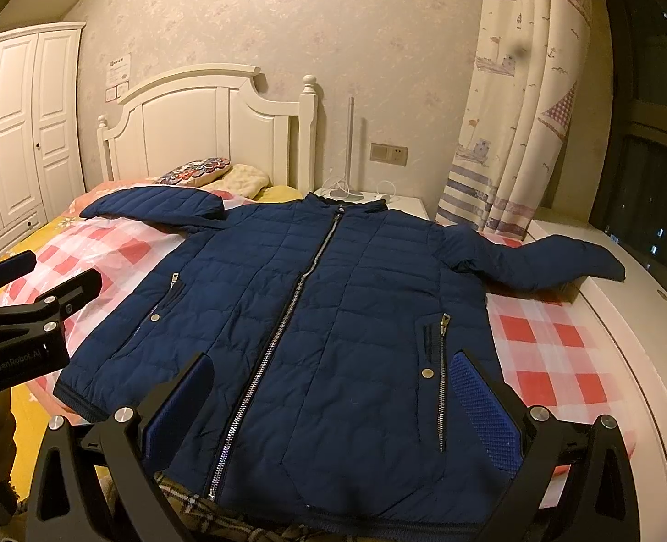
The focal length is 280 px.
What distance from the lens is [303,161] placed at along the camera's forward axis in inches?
50.04

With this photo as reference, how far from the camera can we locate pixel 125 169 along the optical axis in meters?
1.383

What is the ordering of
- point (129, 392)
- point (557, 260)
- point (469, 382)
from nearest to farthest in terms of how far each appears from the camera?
1. point (469, 382)
2. point (129, 392)
3. point (557, 260)

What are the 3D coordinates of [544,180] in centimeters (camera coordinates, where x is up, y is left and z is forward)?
(22.7, -52.5, 53.2)

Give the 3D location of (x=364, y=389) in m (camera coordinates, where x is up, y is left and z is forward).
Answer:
(-0.105, -0.027, 0.234)

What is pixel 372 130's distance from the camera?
119.8 cm

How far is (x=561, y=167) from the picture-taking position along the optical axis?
648 mm

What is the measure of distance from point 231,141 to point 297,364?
4.409 feet

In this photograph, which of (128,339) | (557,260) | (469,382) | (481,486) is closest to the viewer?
(469,382)

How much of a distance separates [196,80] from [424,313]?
60.03 inches

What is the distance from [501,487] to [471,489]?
0.027 metres

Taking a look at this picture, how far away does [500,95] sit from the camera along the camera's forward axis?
0.741 meters

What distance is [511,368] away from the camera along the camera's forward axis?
0.904 ft

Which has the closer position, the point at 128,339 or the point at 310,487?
the point at 310,487

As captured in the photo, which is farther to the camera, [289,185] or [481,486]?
[289,185]

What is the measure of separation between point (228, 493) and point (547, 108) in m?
0.844

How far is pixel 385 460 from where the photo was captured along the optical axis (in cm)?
17.6

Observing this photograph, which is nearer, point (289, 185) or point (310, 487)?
point (310, 487)

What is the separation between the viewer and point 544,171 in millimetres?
519

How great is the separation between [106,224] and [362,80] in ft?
3.838

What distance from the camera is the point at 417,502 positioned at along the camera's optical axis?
146 mm

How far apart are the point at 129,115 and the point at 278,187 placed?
1.143 metres

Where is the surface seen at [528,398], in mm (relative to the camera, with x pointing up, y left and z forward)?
(-140, -216, 234)
